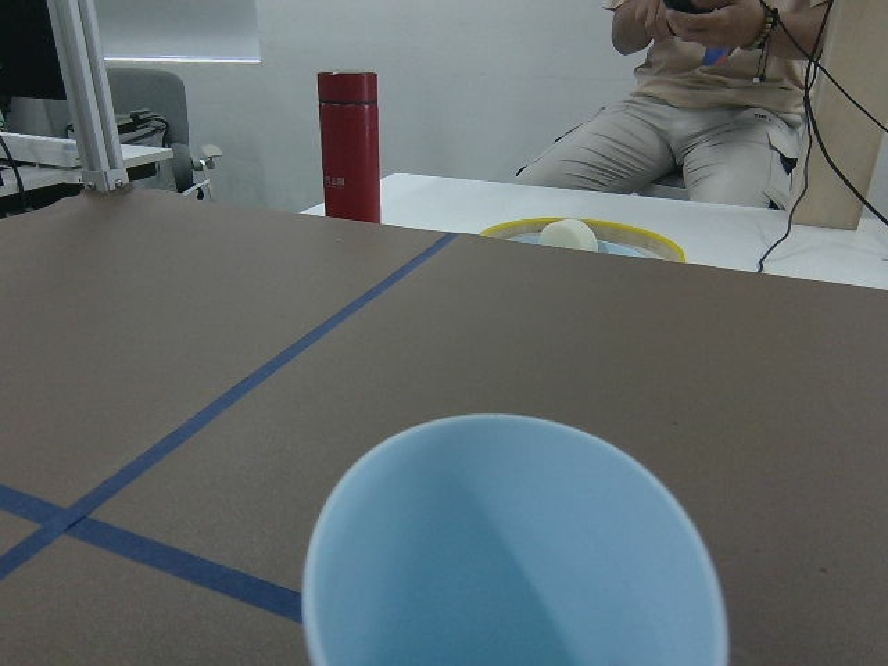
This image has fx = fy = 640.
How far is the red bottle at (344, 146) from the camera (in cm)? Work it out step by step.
Physical size ≈ 6.2 cm
Opposite edges: (321, 147), (378, 146)
Size in pixels = √((378 − 321)² + (147 − 146)²) = 57 px
Distance from the camera = focal length × physical size ÷ size in pixels = 640 × 6.2 ÷ 57 = 69.6 cm
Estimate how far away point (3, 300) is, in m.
0.435
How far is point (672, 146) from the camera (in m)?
1.399
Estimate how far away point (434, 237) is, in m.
0.565
